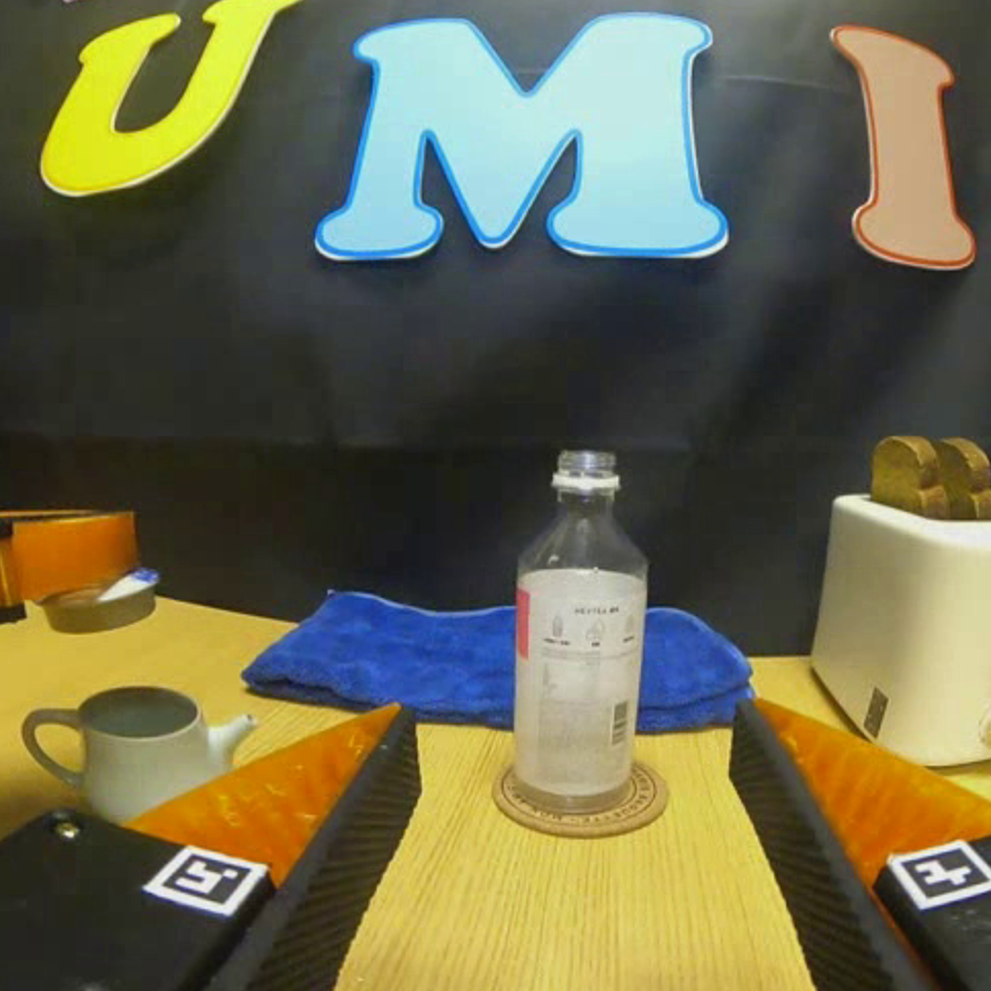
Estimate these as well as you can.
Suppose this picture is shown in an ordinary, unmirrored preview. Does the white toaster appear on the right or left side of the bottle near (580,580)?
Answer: right
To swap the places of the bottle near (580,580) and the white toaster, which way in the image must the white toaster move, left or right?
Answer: left
